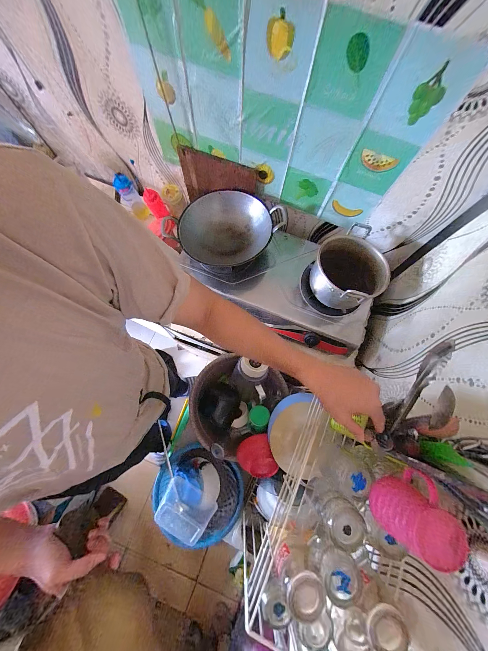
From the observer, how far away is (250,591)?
1.359 feet

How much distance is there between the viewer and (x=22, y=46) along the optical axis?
2.041 feet

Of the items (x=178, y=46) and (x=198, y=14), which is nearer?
(x=198, y=14)

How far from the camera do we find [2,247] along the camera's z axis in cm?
15.1

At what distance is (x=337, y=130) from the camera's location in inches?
21.32

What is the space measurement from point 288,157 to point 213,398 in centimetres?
77.5

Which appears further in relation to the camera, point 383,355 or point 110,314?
point 383,355

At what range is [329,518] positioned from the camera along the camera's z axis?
1.271 feet

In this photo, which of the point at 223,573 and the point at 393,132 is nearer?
the point at 393,132

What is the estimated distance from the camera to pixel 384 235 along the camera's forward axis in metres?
0.737

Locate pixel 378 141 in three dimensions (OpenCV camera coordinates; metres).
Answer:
(0.314, -0.428, 0.519)

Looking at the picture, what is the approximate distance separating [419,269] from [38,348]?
0.906 m

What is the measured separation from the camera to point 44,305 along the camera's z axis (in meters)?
0.176

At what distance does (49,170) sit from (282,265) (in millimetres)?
765

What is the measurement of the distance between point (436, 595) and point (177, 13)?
3.743 feet

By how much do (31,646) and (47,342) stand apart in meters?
0.349

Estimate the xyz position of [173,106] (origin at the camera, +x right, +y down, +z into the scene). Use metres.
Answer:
(-0.194, -0.607, 0.621)

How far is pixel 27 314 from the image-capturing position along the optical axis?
168 millimetres

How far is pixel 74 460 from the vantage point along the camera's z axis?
0.960 ft

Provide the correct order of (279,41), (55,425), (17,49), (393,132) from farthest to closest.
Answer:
(17,49)
(393,132)
(279,41)
(55,425)

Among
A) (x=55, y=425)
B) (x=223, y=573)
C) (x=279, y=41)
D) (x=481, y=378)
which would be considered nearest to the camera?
(x=55, y=425)

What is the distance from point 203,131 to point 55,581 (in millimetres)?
995

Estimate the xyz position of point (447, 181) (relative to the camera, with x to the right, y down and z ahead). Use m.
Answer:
(0.491, -0.345, 0.533)
